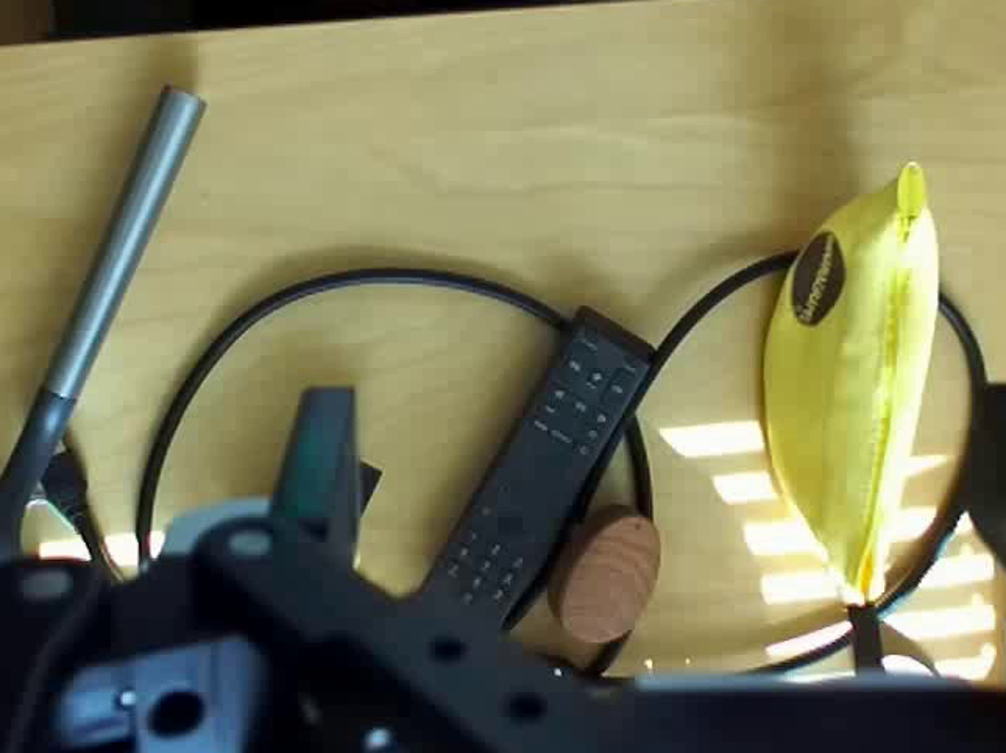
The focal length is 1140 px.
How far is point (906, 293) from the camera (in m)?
0.563
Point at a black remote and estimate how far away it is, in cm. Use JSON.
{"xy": [543, 466], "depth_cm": 57.5}
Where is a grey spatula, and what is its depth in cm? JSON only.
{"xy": [95, 314], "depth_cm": 54.9}
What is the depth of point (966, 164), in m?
0.618
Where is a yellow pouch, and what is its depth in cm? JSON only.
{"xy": [846, 376], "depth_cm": 57.2}
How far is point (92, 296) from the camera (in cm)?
54.9
